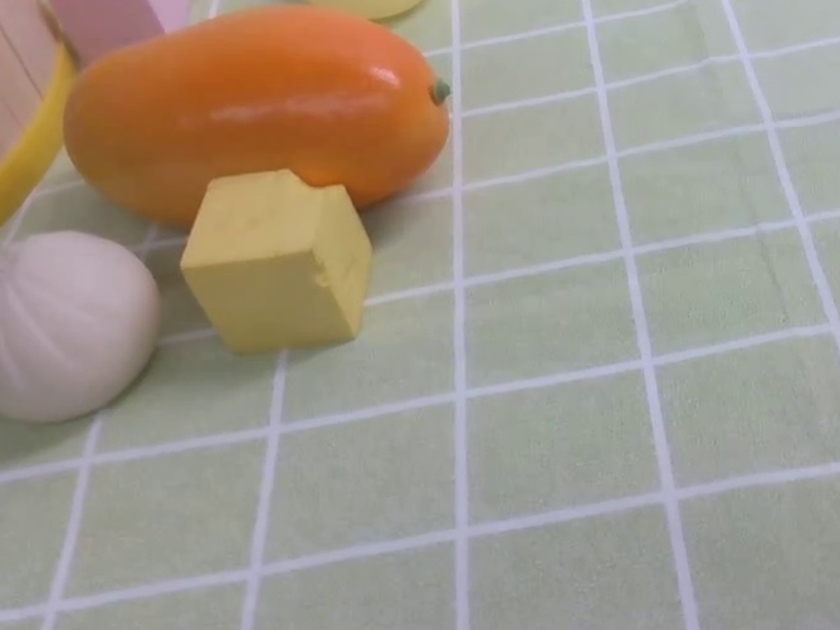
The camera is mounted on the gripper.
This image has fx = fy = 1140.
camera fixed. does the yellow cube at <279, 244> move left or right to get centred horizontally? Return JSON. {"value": "right"}
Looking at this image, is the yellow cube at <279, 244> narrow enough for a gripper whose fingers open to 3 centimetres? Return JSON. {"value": false}
